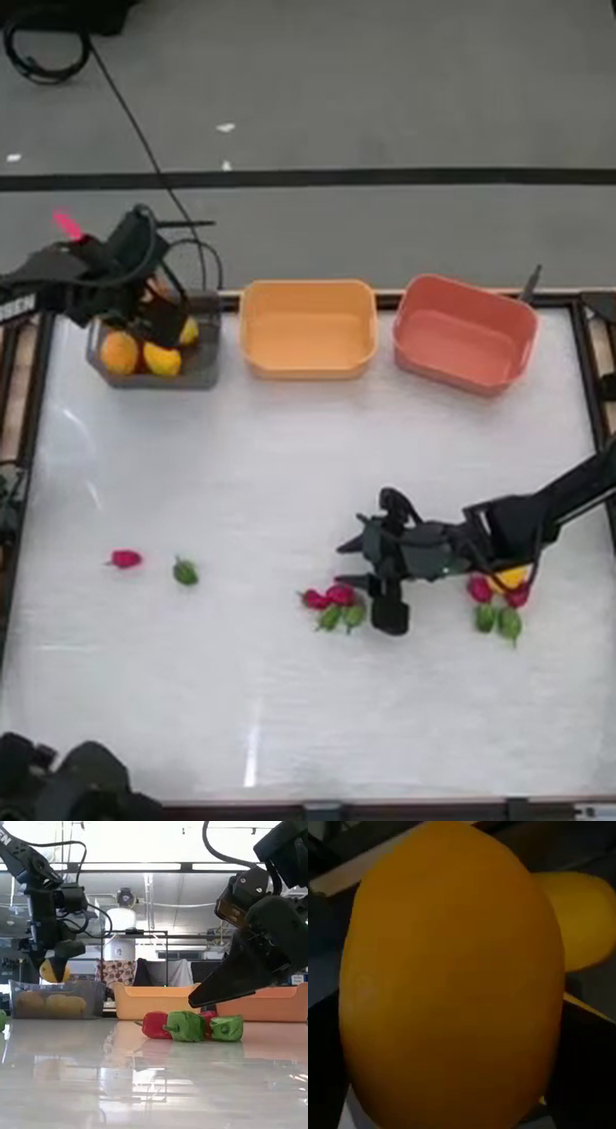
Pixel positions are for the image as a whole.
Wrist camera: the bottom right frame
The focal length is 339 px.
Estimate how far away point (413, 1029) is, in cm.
7.1
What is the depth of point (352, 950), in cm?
7.6
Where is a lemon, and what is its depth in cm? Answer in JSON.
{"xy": [589, 919], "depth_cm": 14.3}
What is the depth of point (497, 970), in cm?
7.3
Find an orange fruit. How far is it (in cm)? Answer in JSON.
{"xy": [453, 966], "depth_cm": 7.2}
